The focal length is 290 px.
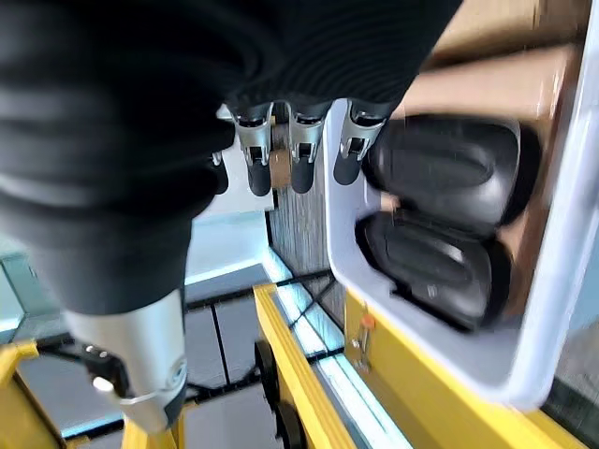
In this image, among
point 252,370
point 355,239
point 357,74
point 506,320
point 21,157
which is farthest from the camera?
point 252,370

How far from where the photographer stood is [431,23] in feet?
0.201

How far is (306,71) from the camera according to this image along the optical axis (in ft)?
0.219

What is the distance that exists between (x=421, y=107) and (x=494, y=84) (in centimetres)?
8.8

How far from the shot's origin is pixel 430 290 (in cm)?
42.4

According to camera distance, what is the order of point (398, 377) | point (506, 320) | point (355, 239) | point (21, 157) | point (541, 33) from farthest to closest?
point (398, 377), point (355, 239), point (506, 320), point (541, 33), point (21, 157)

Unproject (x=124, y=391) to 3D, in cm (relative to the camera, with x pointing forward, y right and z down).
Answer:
(6.7, -3.6, 3.4)

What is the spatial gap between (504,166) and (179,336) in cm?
34.8

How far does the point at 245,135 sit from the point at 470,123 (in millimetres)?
306

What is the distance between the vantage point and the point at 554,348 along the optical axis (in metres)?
0.260

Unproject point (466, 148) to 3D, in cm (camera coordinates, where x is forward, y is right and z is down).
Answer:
(33.1, 20.2, -10.1)

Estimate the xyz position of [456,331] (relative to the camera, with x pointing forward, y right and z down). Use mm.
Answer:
(383, 221, 120)

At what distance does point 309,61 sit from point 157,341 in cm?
6.9

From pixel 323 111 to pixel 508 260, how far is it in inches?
12.22

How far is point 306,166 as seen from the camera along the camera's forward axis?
0.525ft

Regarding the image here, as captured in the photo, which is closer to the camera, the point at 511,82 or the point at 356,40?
the point at 356,40

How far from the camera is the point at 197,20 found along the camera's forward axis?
0.154 ft

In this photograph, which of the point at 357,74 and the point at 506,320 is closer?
the point at 357,74

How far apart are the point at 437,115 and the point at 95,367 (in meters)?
0.414

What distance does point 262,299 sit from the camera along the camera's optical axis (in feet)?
3.095

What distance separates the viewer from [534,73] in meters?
0.273

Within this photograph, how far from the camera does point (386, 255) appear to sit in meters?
0.493

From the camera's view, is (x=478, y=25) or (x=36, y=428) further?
(x=36, y=428)
